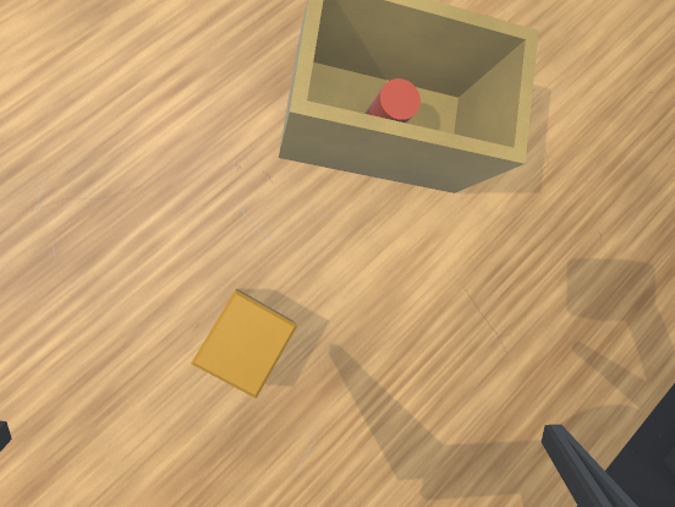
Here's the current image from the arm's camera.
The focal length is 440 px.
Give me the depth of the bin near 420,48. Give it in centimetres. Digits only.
20.7
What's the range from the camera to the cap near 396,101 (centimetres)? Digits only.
20.8
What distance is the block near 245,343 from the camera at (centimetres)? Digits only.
19.4
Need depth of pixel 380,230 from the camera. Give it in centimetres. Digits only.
24.0
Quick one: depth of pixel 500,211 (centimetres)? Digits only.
25.5
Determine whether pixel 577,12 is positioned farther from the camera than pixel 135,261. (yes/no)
yes
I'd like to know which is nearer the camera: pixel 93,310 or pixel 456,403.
pixel 93,310
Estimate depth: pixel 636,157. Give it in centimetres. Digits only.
27.6
